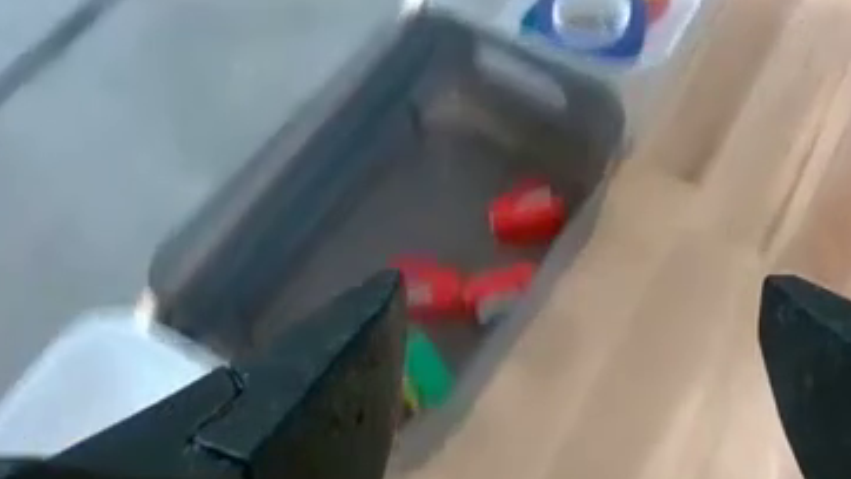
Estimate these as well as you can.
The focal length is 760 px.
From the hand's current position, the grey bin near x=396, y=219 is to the left.
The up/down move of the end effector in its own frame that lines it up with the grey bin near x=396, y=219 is 106 millimeters down.
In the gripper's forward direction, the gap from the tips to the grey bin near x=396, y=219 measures 300 millimeters.
